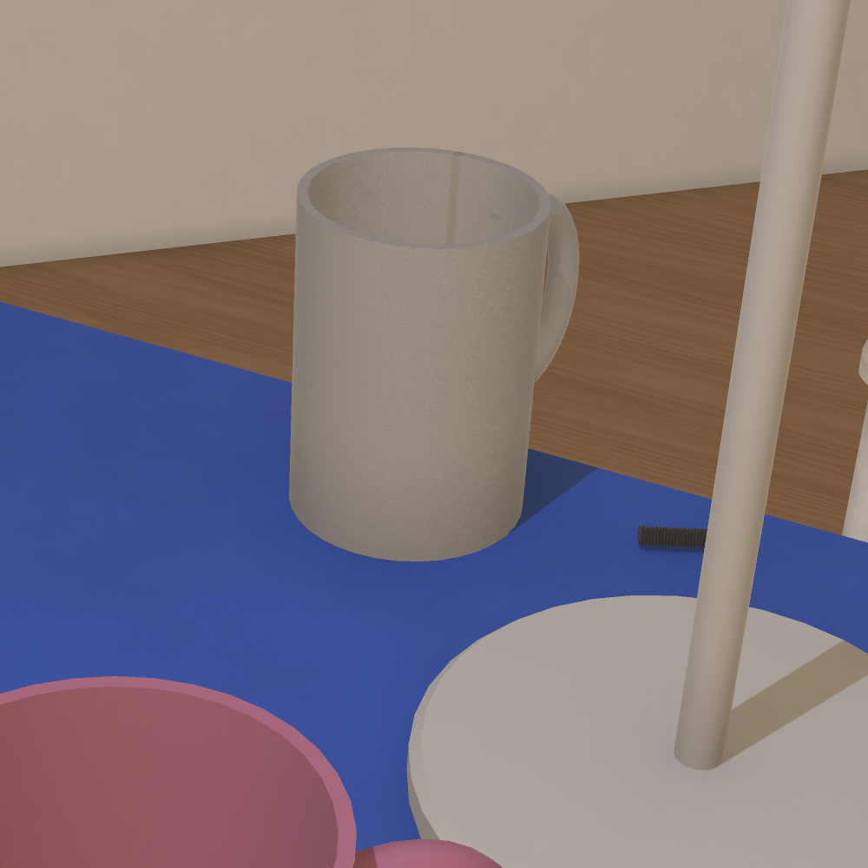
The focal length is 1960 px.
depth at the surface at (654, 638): 52.4 cm.
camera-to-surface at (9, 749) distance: 35.1 cm.
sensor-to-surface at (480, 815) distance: 45.9 cm.
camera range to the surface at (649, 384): 263.6 cm.
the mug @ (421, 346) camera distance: 53.9 cm.
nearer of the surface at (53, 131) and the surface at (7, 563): The surface at (7, 563).
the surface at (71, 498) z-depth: 59.4 cm.
